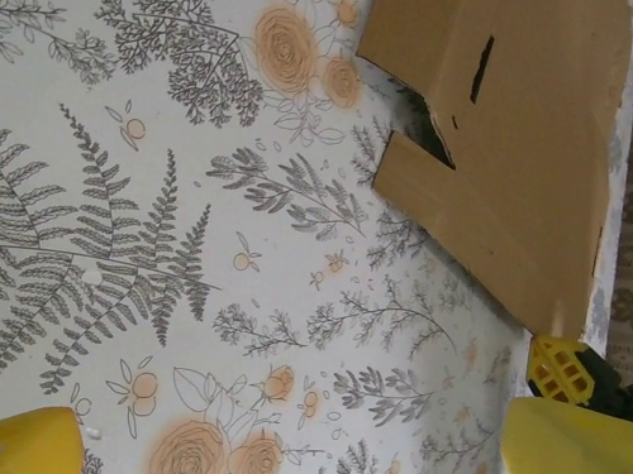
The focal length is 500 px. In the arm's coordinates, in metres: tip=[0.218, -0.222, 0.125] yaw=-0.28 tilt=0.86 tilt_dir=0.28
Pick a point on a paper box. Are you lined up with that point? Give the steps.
Paper box: pixel (509, 34)
Going straight down, the gripper lands at: (68, 340)
Error right in the picture ≈ 0.311 m
Error up in the picture ≈ 0.177 m
Picture right, in the arm's axes = (cos(yaw), sin(yaw)) = (cos(-0.28), sin(-0.28)) = (0.961, -0.276)
Picture up, in the arm's axes = (-sin(yaw), cos(yaw)) = (0.276, 0.961)
Move = error right × picture right + error up × picture up = 0.311 × (0.961, -0.276) + 0.177 × (0.276, 0.961) = (0.348, 0.084) m
Goal = tip + move = (0.218, -0.222) + (0.348, 0.084) = (0.566, -0.138) m
Length of the move = √(0.348² + 0.084²) = 0.358 m
Lined up (within 0.02 m)? 0.358 ≥ 0.02, so no
